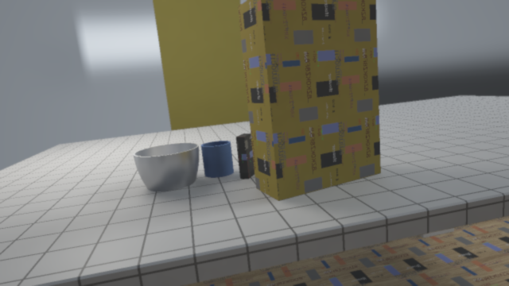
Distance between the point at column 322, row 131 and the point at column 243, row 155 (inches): 6 inches
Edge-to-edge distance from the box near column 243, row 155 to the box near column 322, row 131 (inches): 2 inches
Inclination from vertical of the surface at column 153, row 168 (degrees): 8 degrees
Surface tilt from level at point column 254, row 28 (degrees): 90 degrees
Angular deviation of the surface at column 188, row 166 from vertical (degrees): 11 degrees
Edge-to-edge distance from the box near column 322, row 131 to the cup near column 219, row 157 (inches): 4 inches
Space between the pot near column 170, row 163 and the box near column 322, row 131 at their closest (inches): 4 inches
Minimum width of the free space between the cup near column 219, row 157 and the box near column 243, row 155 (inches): 1 inch
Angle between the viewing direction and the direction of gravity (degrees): 80 degrees
